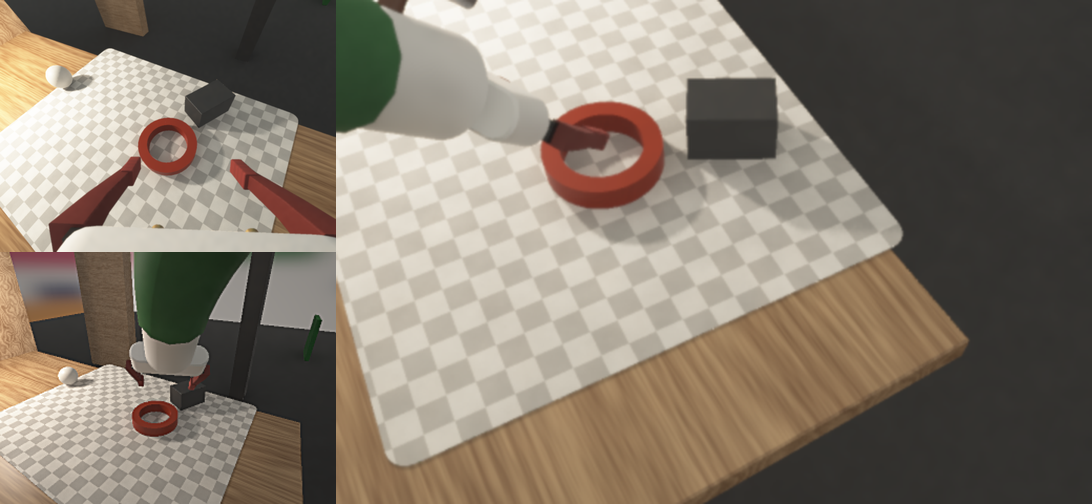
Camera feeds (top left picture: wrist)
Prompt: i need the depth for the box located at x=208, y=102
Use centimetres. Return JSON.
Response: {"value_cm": 27.6}

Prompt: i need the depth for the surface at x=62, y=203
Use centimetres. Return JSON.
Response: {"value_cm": 25.5}

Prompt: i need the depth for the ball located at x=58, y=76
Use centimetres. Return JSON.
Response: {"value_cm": 36.0}

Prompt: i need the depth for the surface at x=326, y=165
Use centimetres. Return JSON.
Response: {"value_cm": 25.5}

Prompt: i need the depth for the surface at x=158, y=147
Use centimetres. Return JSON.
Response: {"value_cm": 29.4}

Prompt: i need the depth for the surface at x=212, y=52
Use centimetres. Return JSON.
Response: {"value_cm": 139.3}

